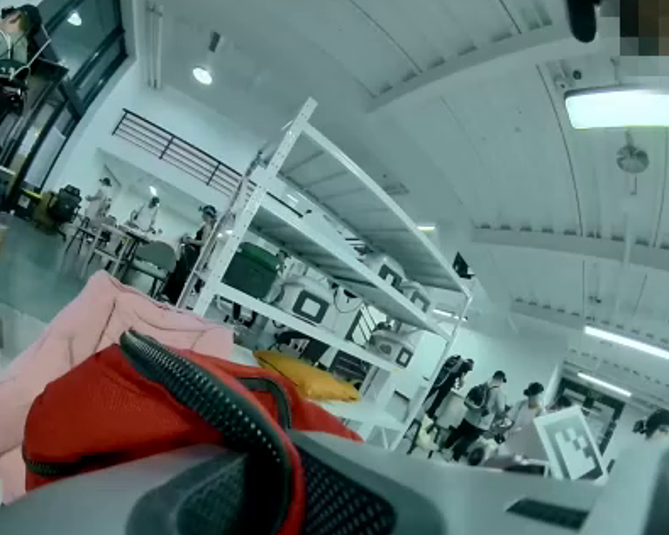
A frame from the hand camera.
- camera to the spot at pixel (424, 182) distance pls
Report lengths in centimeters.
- Looks like 264.9 cm.
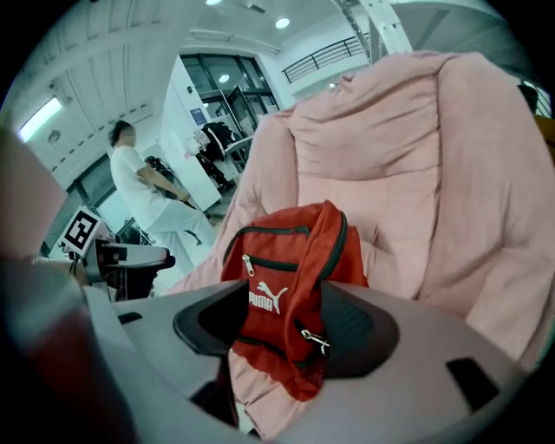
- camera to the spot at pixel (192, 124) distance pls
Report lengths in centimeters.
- Looks like 219.2 cm.
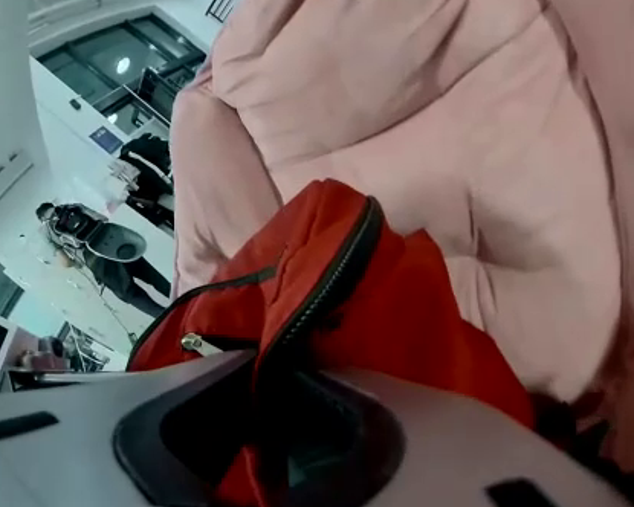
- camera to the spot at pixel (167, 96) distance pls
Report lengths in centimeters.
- Looks like 279.7 cm.
